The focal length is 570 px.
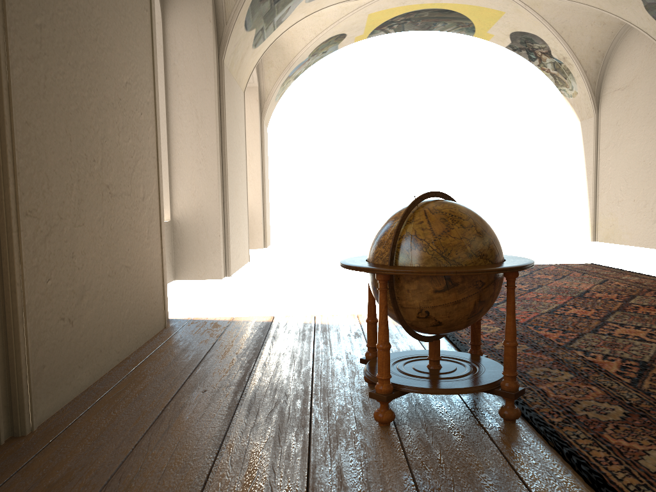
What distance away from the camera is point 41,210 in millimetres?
3693

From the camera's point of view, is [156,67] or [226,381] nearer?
[226,381]

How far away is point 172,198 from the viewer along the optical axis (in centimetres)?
1072

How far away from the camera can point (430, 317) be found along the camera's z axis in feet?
11.6

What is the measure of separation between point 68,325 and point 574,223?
19870 mm

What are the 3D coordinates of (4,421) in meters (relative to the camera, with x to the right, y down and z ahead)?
(-1.93, 0.98, 3.38)

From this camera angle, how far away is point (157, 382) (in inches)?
176

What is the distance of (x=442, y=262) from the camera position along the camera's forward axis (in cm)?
339

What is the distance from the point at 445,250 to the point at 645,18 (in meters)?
14.2

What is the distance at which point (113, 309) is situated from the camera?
4946 mm

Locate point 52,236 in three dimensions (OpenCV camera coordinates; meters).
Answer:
(-1.86, -0.14, 3.85)

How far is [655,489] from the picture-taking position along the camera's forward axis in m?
2.61

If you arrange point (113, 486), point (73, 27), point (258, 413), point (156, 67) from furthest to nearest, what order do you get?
point (156, 67) → point (73, 27) → point (258, 413) → point (113, 486)

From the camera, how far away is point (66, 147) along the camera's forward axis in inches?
161

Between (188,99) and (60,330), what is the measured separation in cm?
751

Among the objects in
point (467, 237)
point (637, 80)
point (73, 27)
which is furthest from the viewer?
point (637, 80)

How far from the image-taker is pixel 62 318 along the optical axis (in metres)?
3.97

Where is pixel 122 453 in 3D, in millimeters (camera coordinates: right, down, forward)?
(-1148, 1095, 3175)

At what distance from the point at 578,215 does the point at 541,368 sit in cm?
1750

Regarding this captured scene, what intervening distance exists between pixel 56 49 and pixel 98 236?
1443 mm

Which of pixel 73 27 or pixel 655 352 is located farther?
pixel 655 352

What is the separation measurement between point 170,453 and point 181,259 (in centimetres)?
797

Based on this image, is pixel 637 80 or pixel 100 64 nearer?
pixel 100 64
